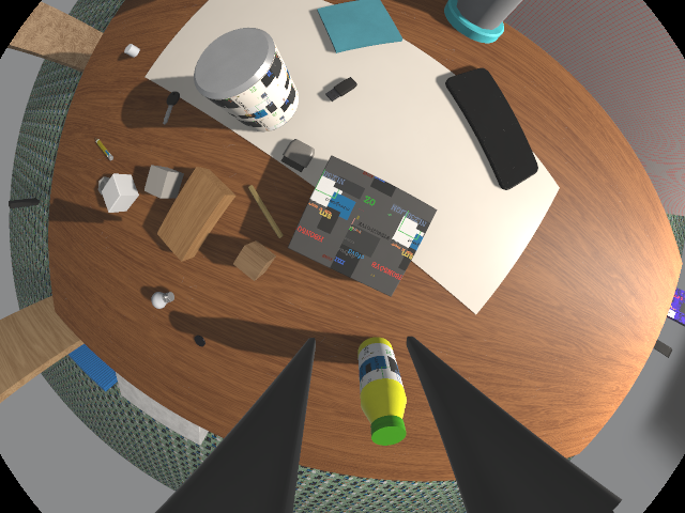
Find the distance between the plug at pixel column 298, row 155 and pixel column 185, row 447. I need it in cm. Spell it out.

two hundred fifty-five centimetres

Give the depth of the bottle at pixel column 381, row 391 relative to the camera. I need it in cm. Spell it out.

twenty centimetres

How far away does the box at pixel column 362, row 226 sit from the point where this was shot, in cm? Spell it out.

twenty-four centimetres

Looking at this photo, what's the depth of the block at pixel column 254, row 260, in cm? Spell it out.

twenty-five centimetres

When you look at this picture and think about how far things are from the camera, which would you say is nearer, the plug at pixel column 298, row 155 or the can at pixel column 247, row 79?

the can

